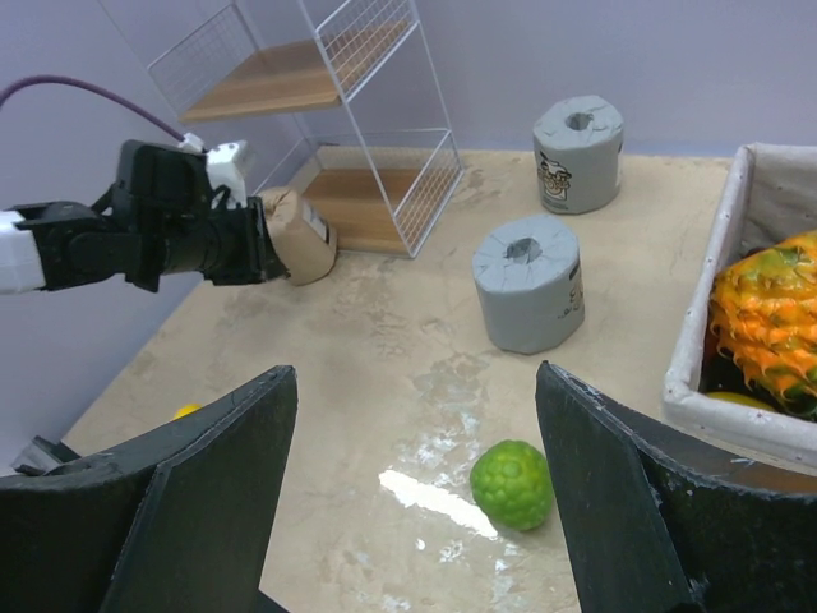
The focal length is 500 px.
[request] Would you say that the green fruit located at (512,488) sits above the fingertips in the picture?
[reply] No
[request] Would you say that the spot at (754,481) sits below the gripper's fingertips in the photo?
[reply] Yes
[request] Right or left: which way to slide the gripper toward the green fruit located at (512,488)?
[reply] Right
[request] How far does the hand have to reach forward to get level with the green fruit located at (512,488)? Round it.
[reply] 0.07 m
